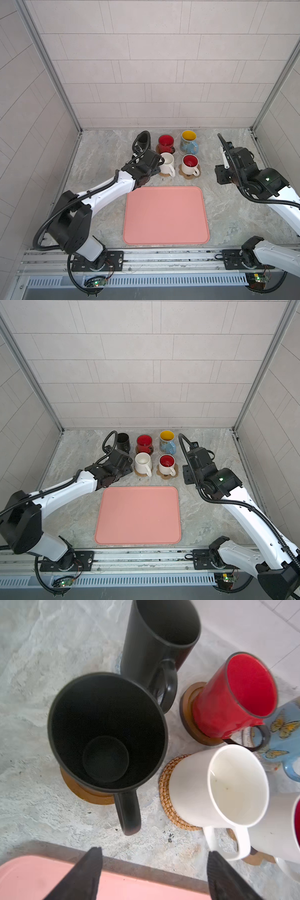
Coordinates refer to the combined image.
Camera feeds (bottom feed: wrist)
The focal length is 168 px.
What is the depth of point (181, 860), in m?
0.236
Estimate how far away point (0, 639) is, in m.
0.221
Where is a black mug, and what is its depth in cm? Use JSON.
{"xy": [104, 734], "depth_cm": 21.5}
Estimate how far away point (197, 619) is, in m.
0.198
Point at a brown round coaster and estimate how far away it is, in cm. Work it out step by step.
Position in the image: (80, 793)
Opposite edges: (63, 779), (111, 804)
Apparent span = √((111 - 63)² + (804 - 779)²) = 54 px
Physical span ≈ 6.4 cm
Depth = focal length × physical span / apparent span = 168 × 6.4 / 54 = 19.9 cm
